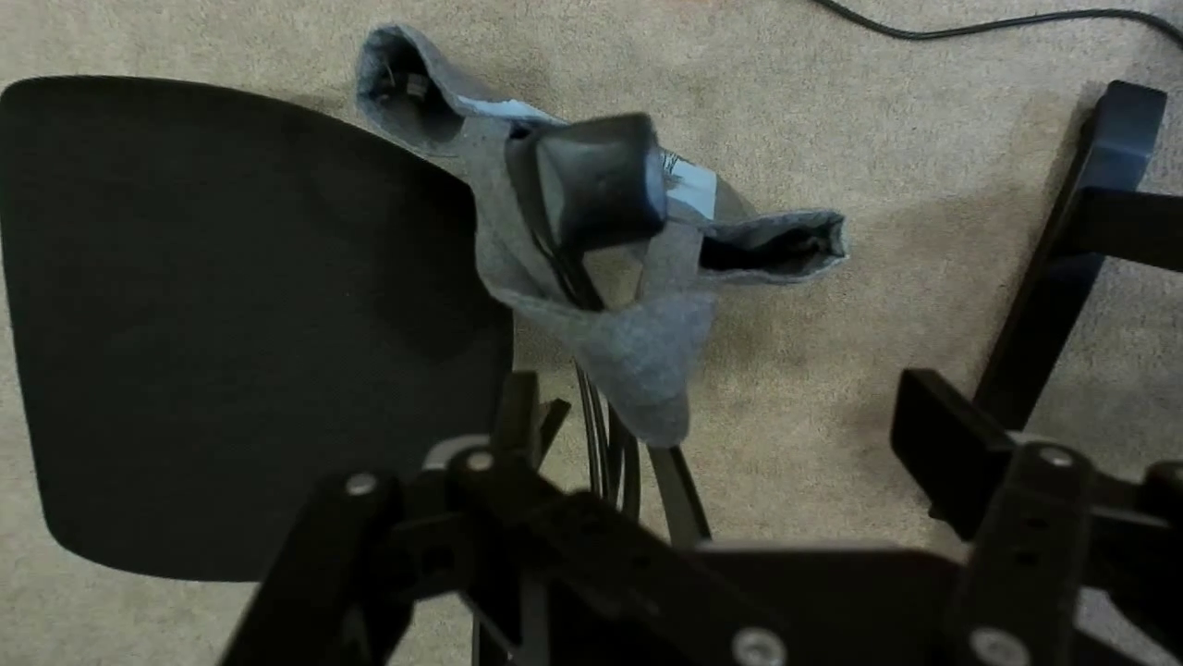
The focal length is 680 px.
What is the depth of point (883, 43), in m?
0.933
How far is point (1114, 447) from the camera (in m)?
1.086
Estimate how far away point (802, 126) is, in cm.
96.7
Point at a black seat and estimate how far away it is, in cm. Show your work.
Location: (264, 331)
Edge pixels: (14, 328), (511, 328)
Size in pixels = 511 - 14 = 497 px
Physical size ≈ 42.1 cm
Distance = focal length × physical size / size in pixels = 680 × 42.1 / 497 = 57.6 cm
